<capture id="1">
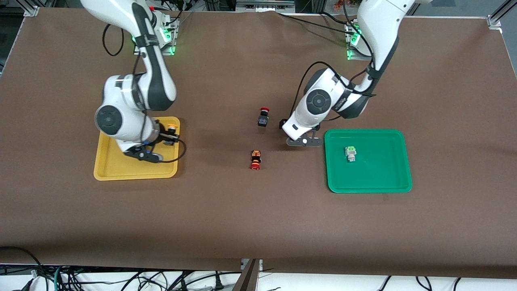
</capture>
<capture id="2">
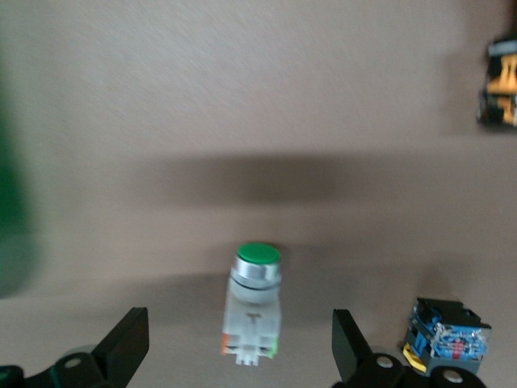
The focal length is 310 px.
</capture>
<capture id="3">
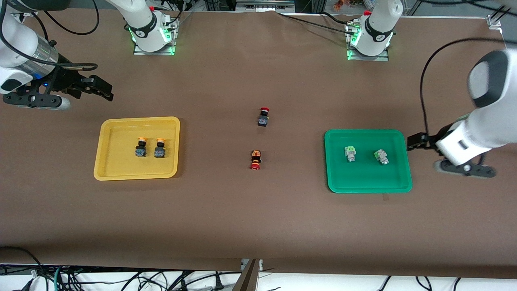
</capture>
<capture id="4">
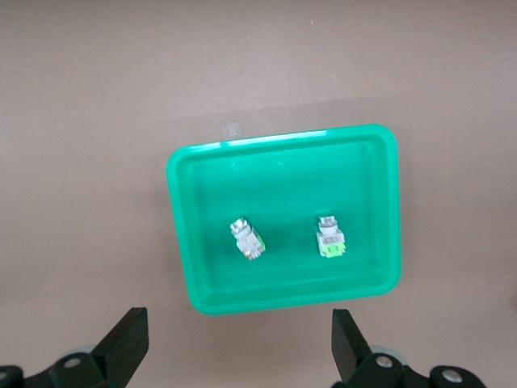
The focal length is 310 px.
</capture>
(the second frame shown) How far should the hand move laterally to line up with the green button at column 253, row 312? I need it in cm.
0.6 to the right
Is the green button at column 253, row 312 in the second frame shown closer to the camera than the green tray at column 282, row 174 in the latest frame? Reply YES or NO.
YES
